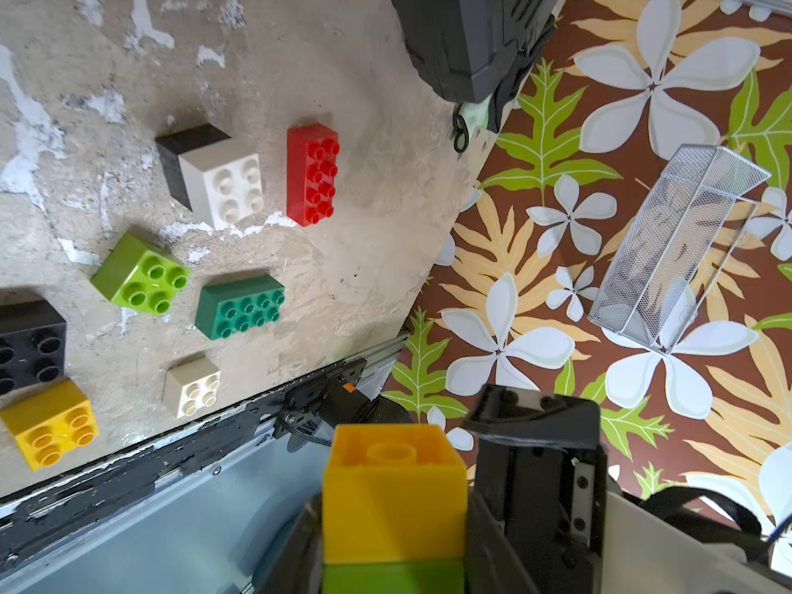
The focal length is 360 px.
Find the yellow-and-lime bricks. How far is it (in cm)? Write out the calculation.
Pixel: (391, 529)
Edges: (322, 530), (466, 532)
Apparent size = √((466 - 322)² + (532 - 530)²) = 144 px
True size ≈ 3.2 cm
Depth = focal length × true size / apparent size = 360 × 3.2 / 144 = 8.0 cm
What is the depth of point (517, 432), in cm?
16.1
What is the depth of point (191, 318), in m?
0.260
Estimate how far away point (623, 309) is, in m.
0.642
